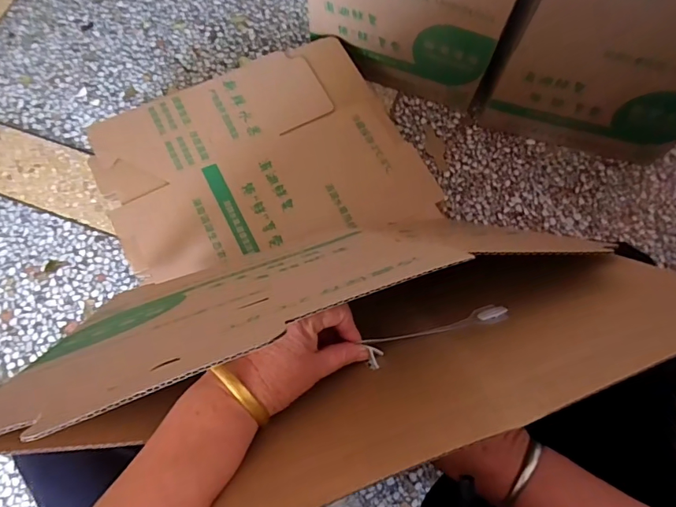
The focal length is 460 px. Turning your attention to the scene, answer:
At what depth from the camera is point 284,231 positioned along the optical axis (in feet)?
2.658

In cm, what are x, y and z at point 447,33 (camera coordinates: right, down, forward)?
(21.1, -42.5, 88.5)

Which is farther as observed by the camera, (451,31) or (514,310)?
(451,31)

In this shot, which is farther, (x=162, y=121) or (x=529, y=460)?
(x=162, y=121)

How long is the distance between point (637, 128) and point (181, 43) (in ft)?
3.413

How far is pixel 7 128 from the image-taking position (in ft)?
3.385

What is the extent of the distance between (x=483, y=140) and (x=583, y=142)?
220mm

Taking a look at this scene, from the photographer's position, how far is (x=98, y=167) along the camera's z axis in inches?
33.61

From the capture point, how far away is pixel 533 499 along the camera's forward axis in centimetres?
30.6

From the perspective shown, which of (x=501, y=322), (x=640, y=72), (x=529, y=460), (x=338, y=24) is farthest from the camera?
(x=338, y=24)

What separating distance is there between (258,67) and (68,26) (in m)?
0.573

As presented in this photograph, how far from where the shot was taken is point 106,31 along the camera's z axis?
1.128 meters

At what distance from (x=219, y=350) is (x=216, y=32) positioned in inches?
42.67

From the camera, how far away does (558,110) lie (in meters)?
0.920

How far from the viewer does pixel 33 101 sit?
106.2cm

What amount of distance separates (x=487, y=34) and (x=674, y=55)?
0.997 feet

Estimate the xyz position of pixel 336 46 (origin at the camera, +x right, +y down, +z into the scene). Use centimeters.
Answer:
(-0.4, -43.1, 95.6)

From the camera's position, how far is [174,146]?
0.865 metres

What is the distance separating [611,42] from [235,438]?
0.846 metres

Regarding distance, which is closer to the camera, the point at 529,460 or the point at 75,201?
the point at 529,460

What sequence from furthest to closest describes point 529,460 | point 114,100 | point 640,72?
1. point 114,100
2. point 640,72
3. point 529,460

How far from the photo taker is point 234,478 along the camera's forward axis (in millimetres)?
287

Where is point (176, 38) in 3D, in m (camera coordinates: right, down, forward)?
(-0.394, -0.527, 1.122)
